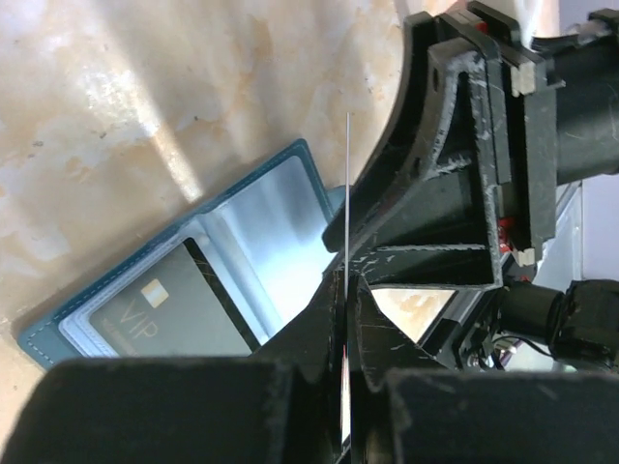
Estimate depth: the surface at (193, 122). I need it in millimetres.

Depth: 198 millimetres.

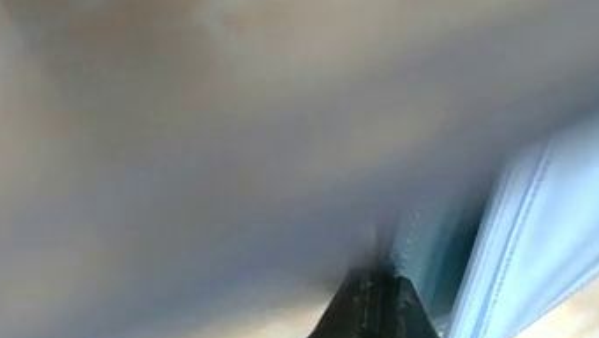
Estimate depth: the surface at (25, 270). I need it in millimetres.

Depth: 106 millimetres.

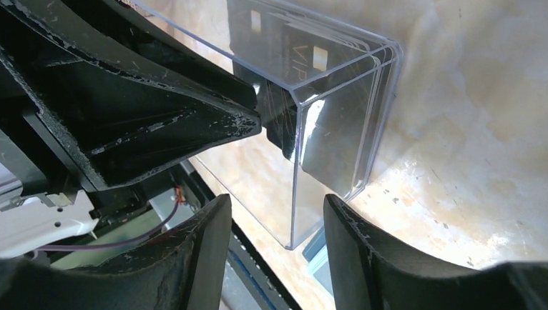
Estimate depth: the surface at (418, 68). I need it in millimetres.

Depth: 125 millimetres.

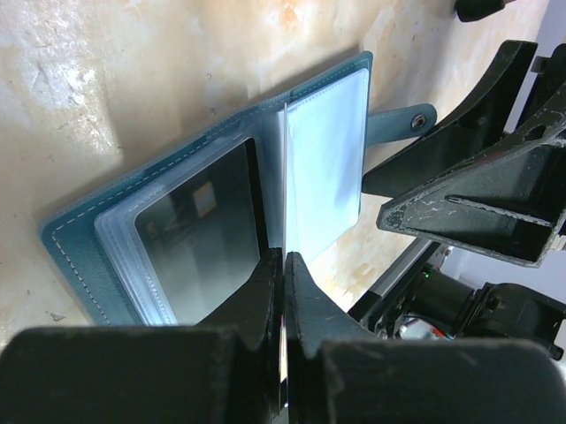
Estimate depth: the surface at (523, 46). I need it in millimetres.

Depth: 207 millimetres.

